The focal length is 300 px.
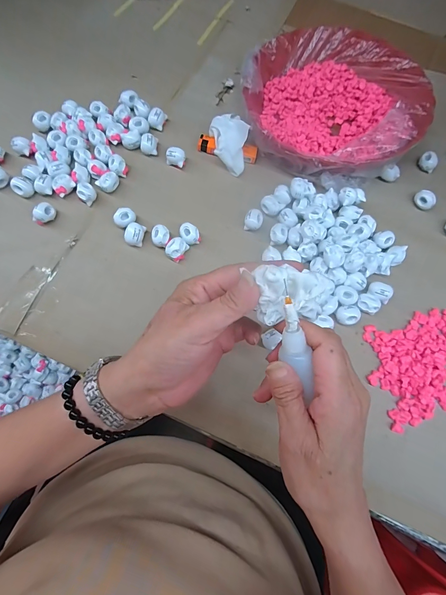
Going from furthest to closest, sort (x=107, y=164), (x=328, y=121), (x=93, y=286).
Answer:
(x=328, y=121), (x=107, y=164), (x=93, y=286)

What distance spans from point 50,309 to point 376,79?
54.4 cm

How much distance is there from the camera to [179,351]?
201mm

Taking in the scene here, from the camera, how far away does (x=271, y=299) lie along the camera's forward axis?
207mm

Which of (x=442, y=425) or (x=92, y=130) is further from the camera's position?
(x=92, y=130)

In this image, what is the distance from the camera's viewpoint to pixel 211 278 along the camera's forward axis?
0.227m

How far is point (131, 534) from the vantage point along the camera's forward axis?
0.793 ft

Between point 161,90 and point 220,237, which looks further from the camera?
point 161,90

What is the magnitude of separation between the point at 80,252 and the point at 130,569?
30.5 cm

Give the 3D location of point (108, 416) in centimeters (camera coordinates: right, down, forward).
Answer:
(-8.5, 8.9, 22.4)

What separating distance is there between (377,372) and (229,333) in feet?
0.600

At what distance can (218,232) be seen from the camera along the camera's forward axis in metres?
0.376

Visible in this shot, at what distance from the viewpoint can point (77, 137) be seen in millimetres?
393

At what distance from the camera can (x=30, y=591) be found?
7.36 inches

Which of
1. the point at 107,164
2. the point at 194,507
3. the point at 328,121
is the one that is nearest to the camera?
the point at 194,507

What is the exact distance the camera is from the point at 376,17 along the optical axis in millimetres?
510

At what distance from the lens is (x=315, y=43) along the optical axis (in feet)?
1.457

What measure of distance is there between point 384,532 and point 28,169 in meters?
0.833

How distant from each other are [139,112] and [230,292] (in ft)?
1.113

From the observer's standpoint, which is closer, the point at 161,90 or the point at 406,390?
the point at 406,390

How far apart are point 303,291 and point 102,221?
10.85 inches

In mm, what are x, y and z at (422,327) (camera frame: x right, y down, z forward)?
(228, 35, 343)

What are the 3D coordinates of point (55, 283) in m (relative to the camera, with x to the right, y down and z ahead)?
(-0.194, -0.016, 0.347)
